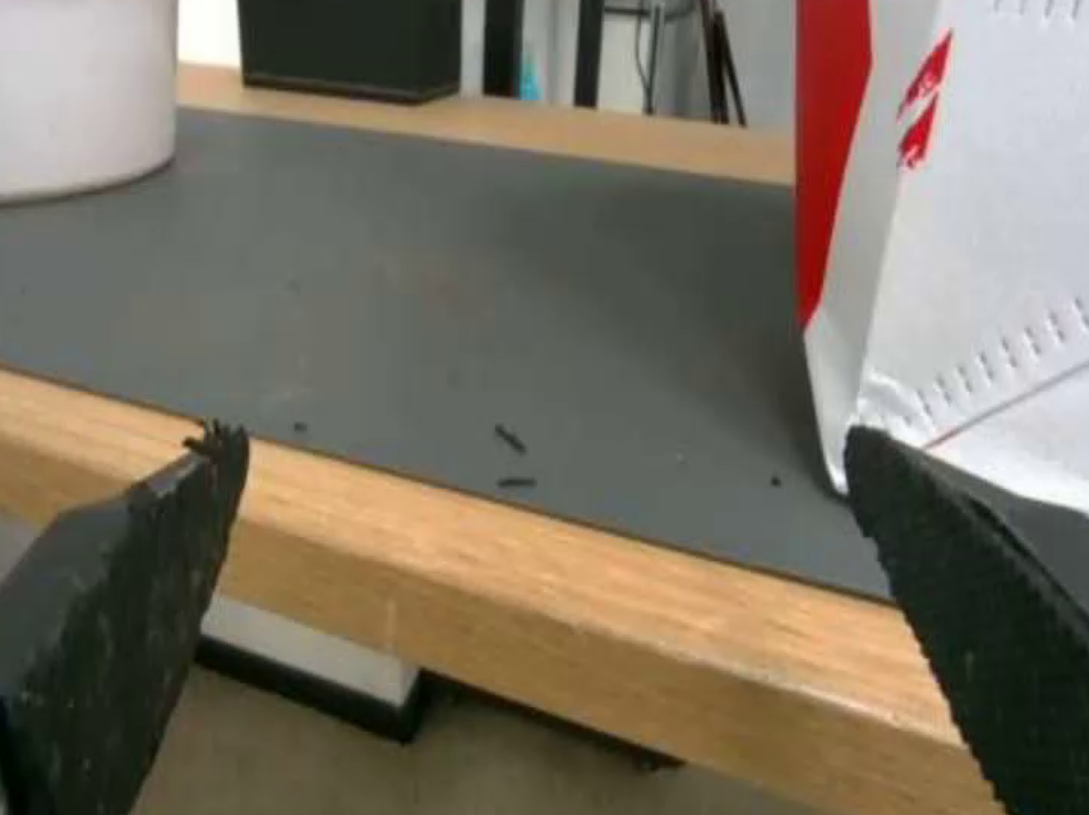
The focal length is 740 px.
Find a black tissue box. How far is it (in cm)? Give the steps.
Location: (366, 29)
Endpoints: (240, 26), (460, 33)
Size in pixels = sqrt((460 - 240)^2 + (33 - 26)^2) = 220 px
Actual size: about 22.6 cm
Depth = focal length * actual size / size in pixels = 740 * 22.6 / 220 = 76.0 cm
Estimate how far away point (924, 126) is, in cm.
18.8
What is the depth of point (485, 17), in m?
0.952
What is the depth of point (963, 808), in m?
0.179
